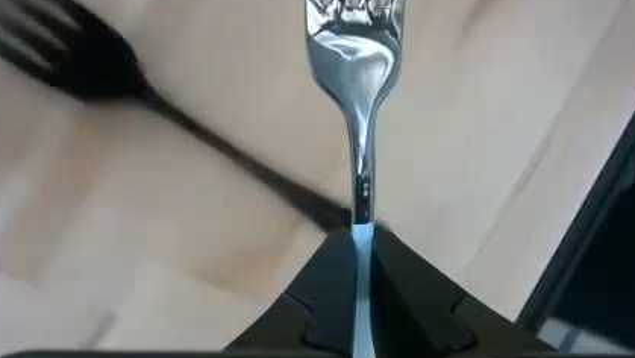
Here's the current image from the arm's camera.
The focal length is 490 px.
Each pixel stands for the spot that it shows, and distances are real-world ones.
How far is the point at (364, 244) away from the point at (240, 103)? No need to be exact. 0.08 m
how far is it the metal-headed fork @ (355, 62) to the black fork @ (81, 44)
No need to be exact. 0.09 m
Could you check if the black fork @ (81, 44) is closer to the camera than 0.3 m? yes
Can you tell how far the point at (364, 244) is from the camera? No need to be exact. 0.10 m
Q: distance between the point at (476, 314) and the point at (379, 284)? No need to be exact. 0.02 m
